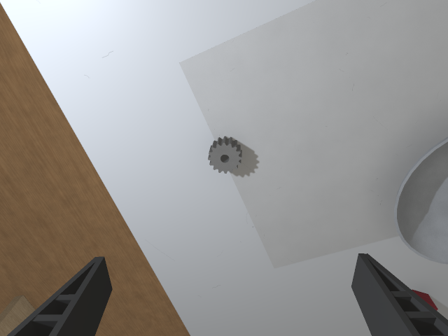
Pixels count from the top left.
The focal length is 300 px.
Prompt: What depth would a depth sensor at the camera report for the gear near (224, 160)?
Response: 0.342 m.

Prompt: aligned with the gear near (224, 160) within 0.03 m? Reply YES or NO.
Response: NO.

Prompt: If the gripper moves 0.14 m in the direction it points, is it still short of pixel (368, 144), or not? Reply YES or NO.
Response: YES.

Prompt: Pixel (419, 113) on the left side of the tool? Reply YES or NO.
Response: NO.

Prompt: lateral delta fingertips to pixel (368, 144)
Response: 0.158 m to the right.

